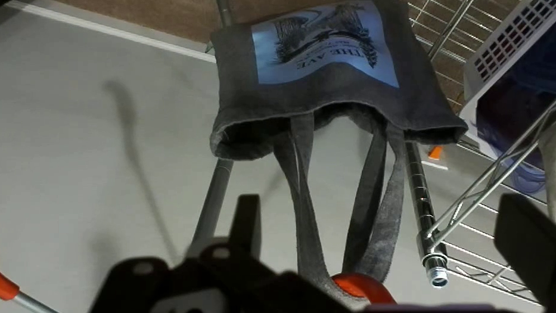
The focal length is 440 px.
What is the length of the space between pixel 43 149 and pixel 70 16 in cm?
56.6

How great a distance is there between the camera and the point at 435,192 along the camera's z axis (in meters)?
1.11

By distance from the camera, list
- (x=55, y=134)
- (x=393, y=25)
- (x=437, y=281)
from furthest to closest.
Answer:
(x=55, y=134)
(x=393, y=25)
(x=437, y=281)

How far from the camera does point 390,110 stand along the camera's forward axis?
1.630 ft

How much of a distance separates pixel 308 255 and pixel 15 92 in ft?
3.01

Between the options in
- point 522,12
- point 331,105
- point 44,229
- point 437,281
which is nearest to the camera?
point 437,281

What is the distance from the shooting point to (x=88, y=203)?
818 millimetres

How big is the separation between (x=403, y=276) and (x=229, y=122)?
1.826 ft

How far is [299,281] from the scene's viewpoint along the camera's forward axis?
0.10 m

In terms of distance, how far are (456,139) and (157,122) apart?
0.72 meters

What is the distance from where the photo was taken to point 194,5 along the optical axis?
129.3cm

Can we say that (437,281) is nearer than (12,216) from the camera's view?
Yes

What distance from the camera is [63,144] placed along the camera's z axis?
91.4 centimetres

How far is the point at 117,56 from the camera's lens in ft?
3.95

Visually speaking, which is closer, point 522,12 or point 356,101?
point 356,101

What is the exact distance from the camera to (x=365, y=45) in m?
0.58

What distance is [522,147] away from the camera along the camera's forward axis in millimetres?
381

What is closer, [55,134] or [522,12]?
[522,12]

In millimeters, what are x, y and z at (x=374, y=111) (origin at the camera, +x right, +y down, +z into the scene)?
(114, -53, 512)

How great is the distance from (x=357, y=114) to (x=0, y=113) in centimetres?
78.9

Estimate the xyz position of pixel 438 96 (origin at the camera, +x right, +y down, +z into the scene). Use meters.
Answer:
(0.210, -0.079, 0.564)

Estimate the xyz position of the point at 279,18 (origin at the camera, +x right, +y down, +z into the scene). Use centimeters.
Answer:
(0.3, -21.4, 68.7)

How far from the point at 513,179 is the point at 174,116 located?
76.7 centimetres
